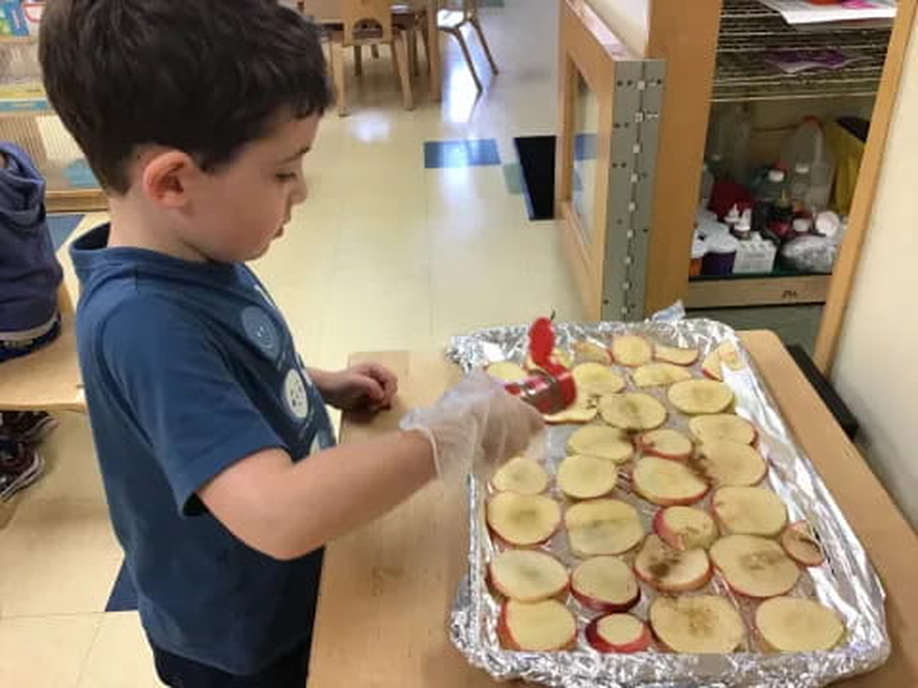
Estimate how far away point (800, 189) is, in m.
1.86
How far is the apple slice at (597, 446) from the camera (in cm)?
86.9
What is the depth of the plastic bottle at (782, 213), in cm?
182.0
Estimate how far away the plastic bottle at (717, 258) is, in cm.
175.9
